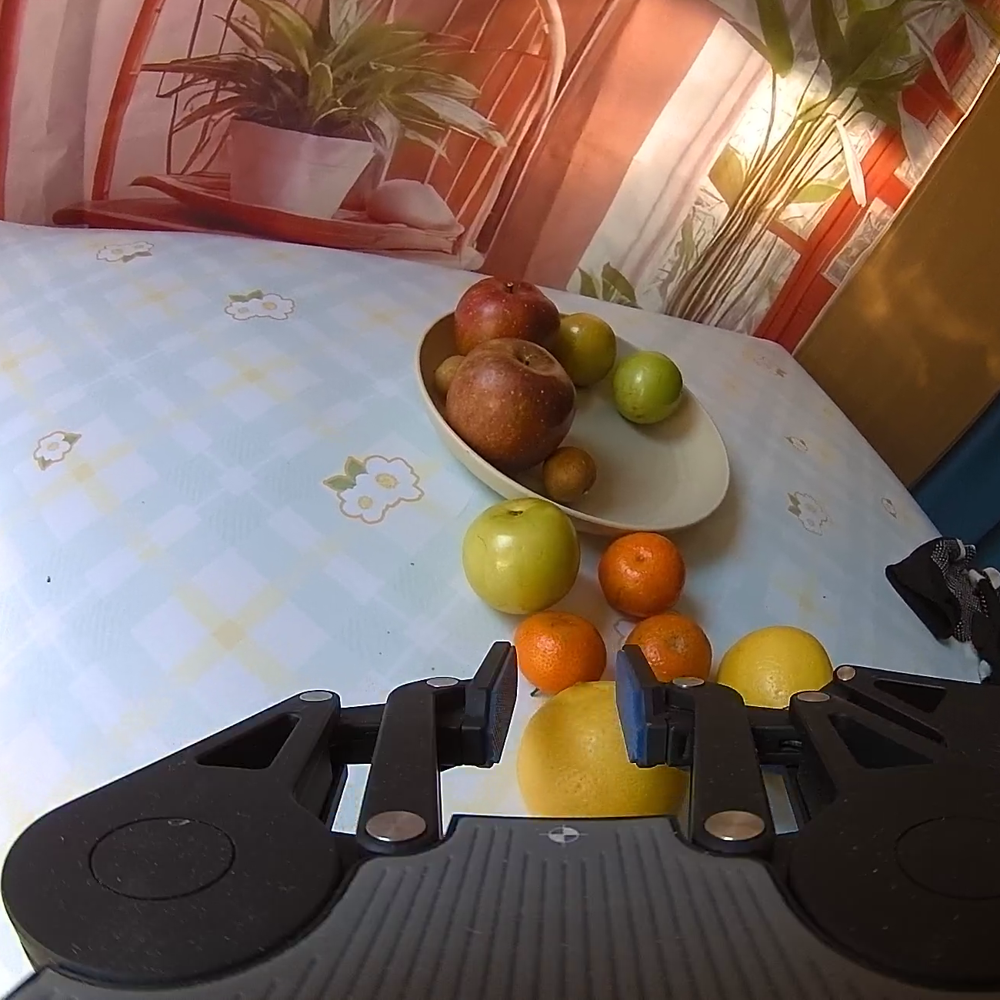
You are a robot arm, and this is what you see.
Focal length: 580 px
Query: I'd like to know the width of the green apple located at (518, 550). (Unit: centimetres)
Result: It's about 4.6 centimetres across.
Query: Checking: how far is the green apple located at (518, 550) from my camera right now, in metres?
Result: The depth is 0.216 metres.
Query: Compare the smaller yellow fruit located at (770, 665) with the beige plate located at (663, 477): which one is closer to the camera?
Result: The smaller yellow fruit, by the look of it.
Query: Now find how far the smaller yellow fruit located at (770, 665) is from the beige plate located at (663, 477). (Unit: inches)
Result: It comes to 6.1 inches.
